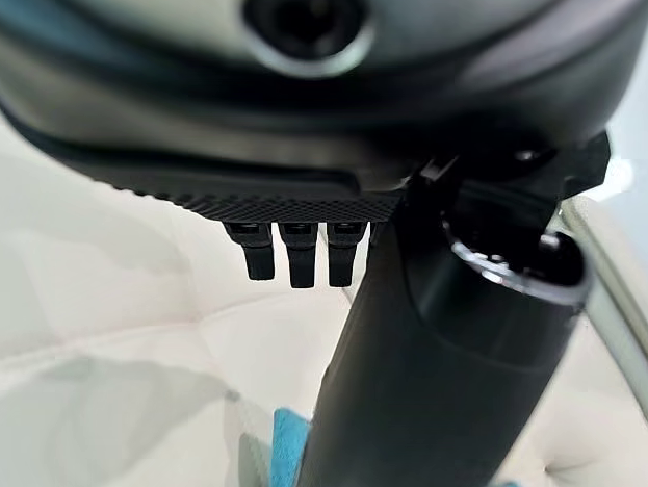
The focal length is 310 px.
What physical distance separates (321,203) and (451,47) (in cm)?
4.3

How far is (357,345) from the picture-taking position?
0.080 m

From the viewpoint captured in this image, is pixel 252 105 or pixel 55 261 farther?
pixel 55 261

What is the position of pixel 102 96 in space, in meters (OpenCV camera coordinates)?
(-0.034, -0.023, 0.051)

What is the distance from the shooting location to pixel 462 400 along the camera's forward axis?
0.063 metres

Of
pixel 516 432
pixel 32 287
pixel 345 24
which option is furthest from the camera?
pixel 32 287

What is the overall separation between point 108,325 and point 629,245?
0.728 metres

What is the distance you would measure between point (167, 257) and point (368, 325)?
0.297 metres

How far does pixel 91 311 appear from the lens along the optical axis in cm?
25.8

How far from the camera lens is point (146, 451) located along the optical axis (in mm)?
243

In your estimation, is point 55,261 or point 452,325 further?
point 55,261

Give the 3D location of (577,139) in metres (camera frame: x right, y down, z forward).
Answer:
(0.047, -0.019, 0.057)

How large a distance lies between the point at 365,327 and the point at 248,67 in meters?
0.060

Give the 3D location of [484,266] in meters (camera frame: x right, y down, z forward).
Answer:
(0.029, 0.004, 0.056)

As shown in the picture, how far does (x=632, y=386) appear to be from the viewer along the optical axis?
49.5cm

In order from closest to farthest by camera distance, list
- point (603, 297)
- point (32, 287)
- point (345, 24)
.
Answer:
point (345, 24), point (32, 287), point (603, 297)

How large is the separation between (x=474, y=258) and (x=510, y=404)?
32 millimetres

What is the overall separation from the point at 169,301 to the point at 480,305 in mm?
308

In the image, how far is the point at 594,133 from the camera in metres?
0.058

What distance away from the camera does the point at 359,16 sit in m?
0.043

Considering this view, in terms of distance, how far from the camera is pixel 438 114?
5.3cm

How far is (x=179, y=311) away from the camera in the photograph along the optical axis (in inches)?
12.11

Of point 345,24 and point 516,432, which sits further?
point 516,432
